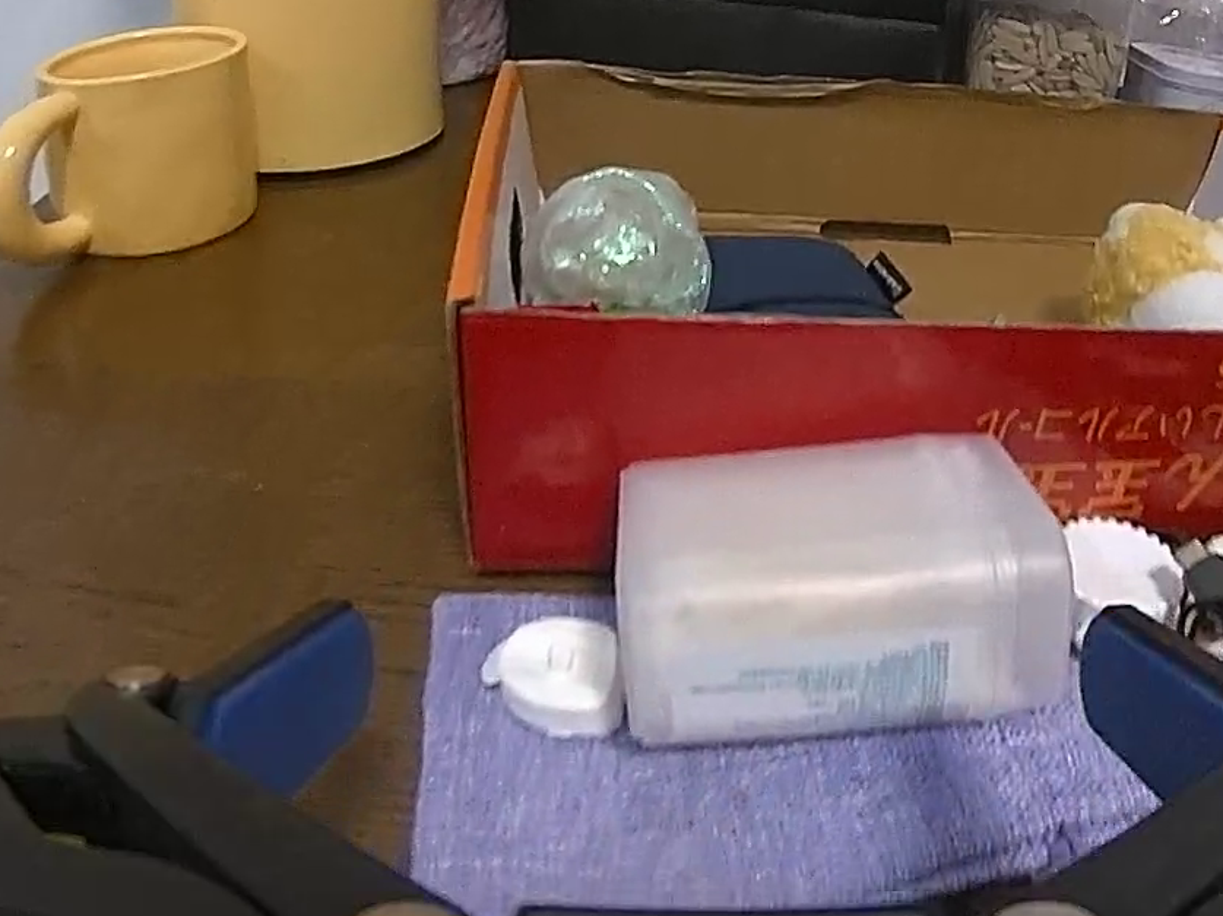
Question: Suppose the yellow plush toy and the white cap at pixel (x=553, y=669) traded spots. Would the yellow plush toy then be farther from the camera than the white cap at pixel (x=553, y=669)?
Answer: no

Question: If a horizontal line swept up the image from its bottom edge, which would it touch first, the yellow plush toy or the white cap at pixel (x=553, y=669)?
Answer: the white cap

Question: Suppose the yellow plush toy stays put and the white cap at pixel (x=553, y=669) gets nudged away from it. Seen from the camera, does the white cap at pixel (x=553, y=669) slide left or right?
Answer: left

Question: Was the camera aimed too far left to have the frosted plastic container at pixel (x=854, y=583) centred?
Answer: yes

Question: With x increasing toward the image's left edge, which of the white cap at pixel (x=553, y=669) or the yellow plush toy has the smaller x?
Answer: the yellow plush toy

